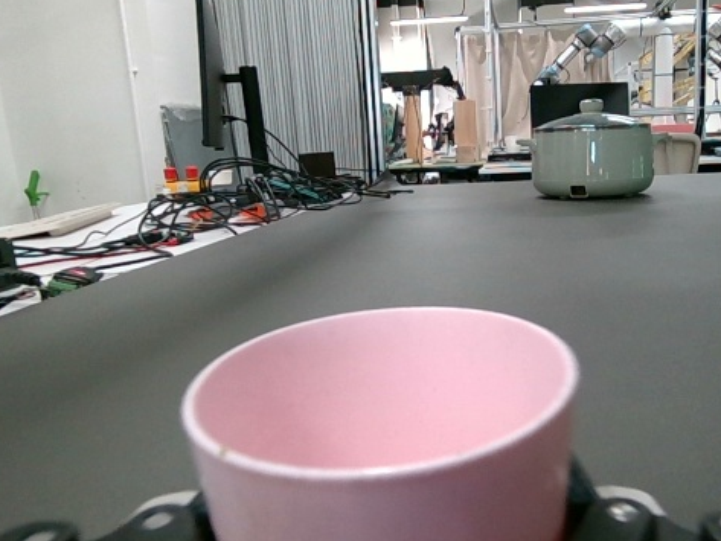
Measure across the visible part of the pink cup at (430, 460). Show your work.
Physical size ≈ 6.7 cm
Endpoints: (195, 460), (567, 460)
Size in pixels = 567 - 195 = 372 px
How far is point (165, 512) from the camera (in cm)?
11.7
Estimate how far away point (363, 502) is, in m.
0.08
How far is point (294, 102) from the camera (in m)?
2.97
